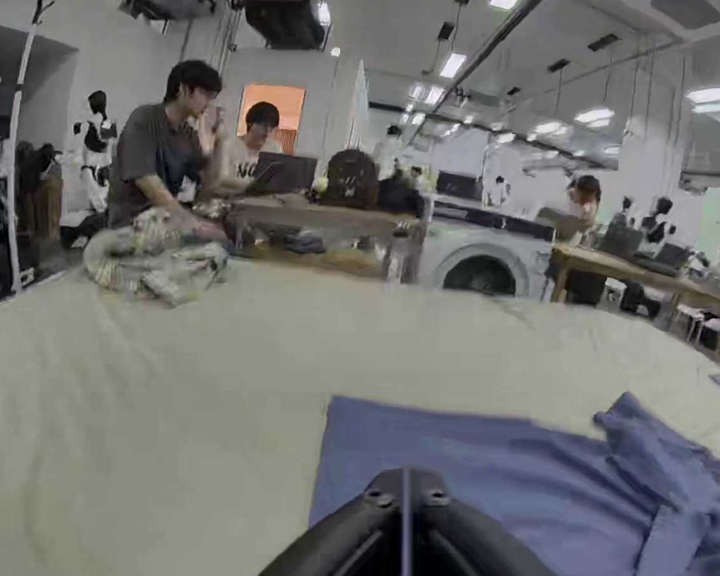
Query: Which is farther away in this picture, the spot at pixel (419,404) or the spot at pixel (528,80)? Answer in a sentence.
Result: Between the spot at pixel (419,404) and the spot at pixel (528,80), the more distant from the lens is the spot at pixel (528,80).
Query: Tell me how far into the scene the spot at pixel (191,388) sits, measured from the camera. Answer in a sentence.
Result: In camera coordinates, the spot at pixel (191,388) has a depth of 430 millimetres.
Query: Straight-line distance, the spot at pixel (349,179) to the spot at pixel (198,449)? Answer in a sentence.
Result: As the crow flies, the spot at pixel (349,179) to the spot at pixel (198,449) is 1288 millimetres.
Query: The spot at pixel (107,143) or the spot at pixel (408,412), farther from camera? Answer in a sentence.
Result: Of the spot at pixel (107,143) and the spot at pixel (408,412), the one farther from the camera is the spot at pixel (107,143).
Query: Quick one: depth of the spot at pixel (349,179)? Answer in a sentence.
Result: In camera coordinates, the spot at pixel (349,179) has a depth of 1458 millimetres.
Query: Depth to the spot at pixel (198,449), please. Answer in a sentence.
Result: The spot at pixel (198,449) has a depth from the camera of 333 millimetres.
